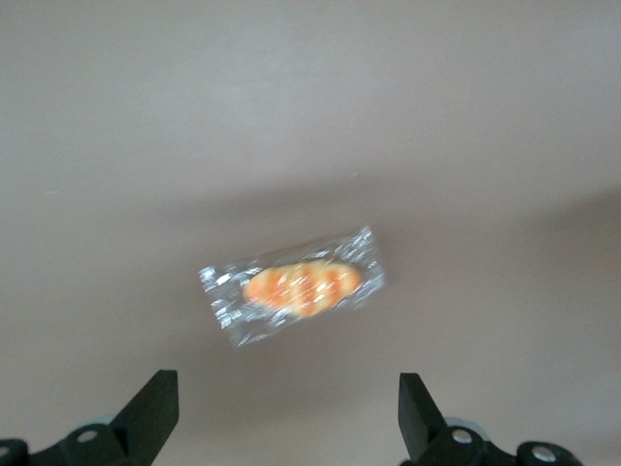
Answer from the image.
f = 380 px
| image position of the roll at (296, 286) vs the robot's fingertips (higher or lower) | higher |
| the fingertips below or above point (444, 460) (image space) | above |
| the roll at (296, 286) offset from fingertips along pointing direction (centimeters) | 28.1 |
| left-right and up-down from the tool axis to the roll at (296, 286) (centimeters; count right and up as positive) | -0.6, -5.3 |
